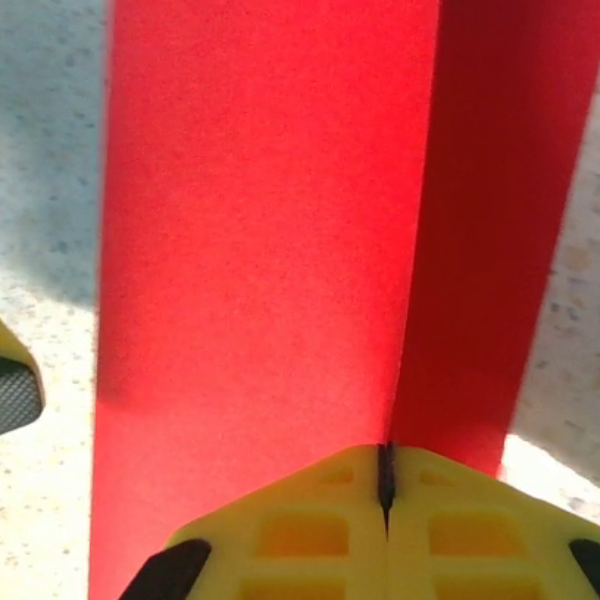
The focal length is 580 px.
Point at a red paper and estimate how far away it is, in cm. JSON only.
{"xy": [522, 19], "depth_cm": 9.2}
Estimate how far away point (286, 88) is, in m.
0.116
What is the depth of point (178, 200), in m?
0.138
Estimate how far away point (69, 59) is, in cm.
16.9
